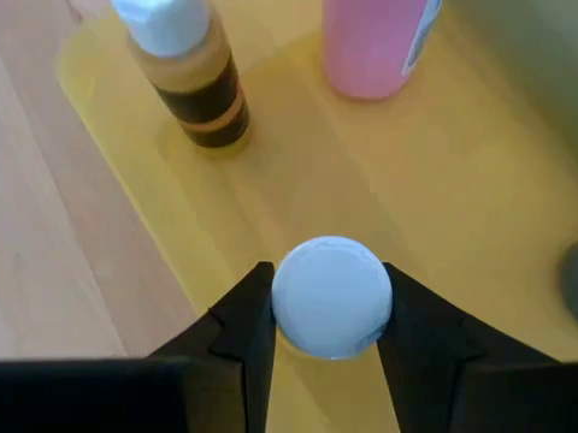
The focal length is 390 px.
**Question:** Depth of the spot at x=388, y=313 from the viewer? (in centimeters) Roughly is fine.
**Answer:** Around 9 cm.

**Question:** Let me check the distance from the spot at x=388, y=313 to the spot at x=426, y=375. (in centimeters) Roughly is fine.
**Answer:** Around 2 cm, point to point.

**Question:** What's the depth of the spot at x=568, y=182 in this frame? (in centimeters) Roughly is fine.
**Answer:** 19 cm or so.

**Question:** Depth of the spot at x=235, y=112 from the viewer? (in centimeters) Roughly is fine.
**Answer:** Depth: 17 cm.

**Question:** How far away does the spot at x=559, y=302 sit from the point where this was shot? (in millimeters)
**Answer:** 177 mm.

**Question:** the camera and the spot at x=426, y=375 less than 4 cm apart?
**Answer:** Nope.

